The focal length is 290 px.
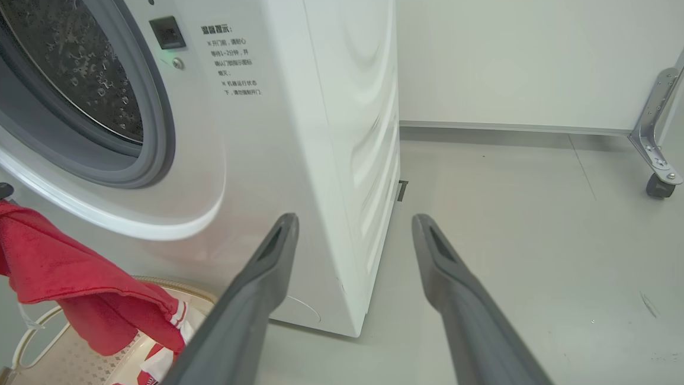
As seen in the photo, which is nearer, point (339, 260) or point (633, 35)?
point (339, 260)

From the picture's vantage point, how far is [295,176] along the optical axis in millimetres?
258

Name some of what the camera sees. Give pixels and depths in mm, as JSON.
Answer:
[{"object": "basket", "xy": [67, 371], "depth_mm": 417}, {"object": "hanging cloth", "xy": [54, 268], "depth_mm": 240}, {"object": "white wall", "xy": [527, 54], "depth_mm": 696}, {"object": "caster", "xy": [657, 183], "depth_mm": 624}]

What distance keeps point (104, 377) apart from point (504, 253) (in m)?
0.787

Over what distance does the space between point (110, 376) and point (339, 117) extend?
0.592 m

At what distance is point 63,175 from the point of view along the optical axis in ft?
1.350

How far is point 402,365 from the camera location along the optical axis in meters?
0.445

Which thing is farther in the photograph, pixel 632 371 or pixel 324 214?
pixel 632 371

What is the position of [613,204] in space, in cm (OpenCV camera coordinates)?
(62.4, 2.5, 64.7)

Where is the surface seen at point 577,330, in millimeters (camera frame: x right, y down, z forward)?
(388, 226, 447)

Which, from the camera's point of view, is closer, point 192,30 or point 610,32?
point 192,30

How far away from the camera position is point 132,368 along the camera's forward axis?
1.562 ft

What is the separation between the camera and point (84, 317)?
0.271m

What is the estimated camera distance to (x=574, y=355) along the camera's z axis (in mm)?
418

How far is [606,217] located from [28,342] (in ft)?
3.562

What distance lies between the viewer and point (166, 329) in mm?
320

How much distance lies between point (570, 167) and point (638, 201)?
0.167m

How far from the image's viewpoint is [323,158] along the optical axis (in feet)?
0.906
